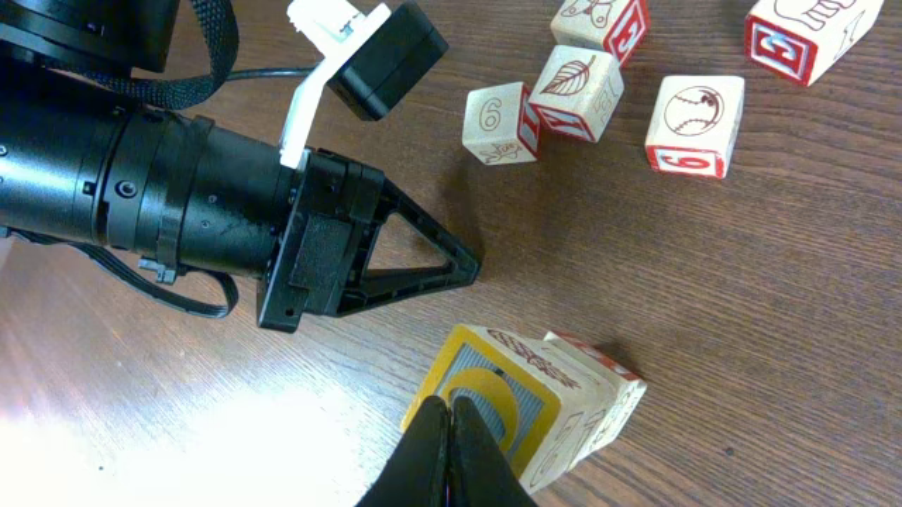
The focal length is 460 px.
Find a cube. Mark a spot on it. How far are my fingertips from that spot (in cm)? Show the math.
Where the fingertips would meet: at (446, 419), depth ≈ 9.5 cm
Cube: at (694, 131), depth ≈ 17.8 cm
Ahead = object depth - fingertip depth = 17.8 - 9.5 = 8.3 cm
Right of the fingertips ≈ 9.7 cm
Down from the fingertips ≈ -8.2 cm
Distance = √(ahead² + right² + down²) = √(8.3² + 9.7² + (-8.2)²) = 15.2 cm
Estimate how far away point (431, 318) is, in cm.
25.4
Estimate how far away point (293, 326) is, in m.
0.164
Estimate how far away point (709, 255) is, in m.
0.192
